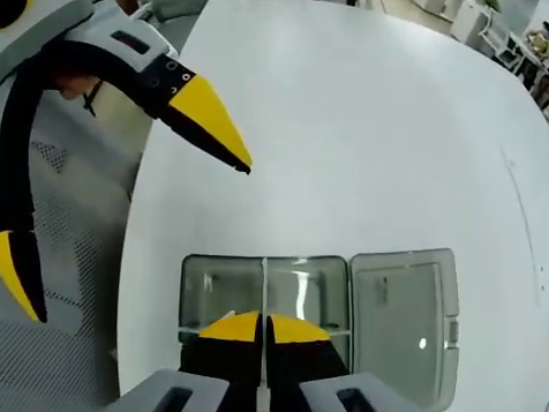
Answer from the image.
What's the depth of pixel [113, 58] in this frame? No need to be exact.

0.08 m.

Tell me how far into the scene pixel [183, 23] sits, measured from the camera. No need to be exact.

1.01 m.

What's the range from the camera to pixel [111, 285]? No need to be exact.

0.21 m.

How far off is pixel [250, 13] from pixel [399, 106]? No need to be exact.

0.37 m.

